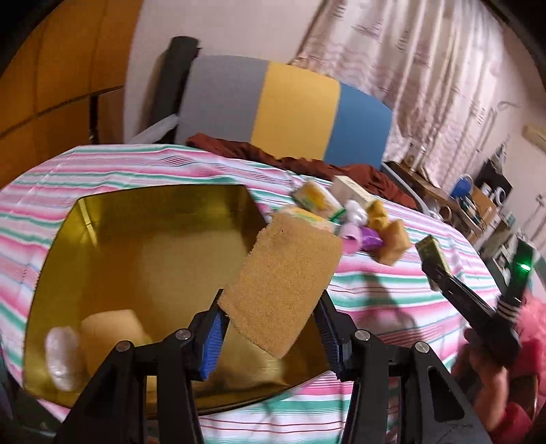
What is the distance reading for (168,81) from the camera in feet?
2.507

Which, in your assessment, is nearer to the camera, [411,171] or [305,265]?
[305,265]

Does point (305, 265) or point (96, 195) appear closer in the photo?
point (305, 265)

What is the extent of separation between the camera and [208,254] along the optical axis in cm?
26.2

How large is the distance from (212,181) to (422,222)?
0.648m

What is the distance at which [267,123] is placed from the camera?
88.7 cm

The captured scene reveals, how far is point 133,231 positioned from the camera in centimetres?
25.7

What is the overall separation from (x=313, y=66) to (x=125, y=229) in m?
1.239

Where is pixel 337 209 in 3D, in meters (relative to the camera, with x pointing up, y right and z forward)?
(0.051, 0.114, 0.347)

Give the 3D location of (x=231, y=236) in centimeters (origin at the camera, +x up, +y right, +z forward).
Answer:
(0.4, -5.7, 29.7)

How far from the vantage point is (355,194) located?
0.419 meters

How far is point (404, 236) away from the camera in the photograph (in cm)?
30.1

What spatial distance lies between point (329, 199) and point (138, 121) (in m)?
1.371

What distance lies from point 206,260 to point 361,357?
222mm

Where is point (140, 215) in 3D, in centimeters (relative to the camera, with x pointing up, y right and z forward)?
(3.6, -20.2, 27.6)

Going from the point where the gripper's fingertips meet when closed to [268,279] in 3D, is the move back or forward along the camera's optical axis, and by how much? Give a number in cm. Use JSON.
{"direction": "back", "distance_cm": 3.2}

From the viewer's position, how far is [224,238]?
0.291m

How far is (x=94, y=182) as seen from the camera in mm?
315

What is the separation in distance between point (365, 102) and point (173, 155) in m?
1.025

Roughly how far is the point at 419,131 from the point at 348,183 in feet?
3.951

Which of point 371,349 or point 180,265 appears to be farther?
point 180,265

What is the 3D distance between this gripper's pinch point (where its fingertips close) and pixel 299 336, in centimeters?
9.5

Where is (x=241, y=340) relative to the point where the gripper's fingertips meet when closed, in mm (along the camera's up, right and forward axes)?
(-66, -30, 60)

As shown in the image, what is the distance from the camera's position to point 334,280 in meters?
0.283

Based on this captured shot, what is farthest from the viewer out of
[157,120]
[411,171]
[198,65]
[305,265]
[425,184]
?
[411,171]

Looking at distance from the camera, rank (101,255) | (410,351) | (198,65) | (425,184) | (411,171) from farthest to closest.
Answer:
(411,171)
(425,184)
(198,65)
(101,255)
(410,351)

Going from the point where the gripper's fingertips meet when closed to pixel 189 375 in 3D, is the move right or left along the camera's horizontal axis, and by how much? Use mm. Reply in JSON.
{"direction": "left", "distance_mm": 29}
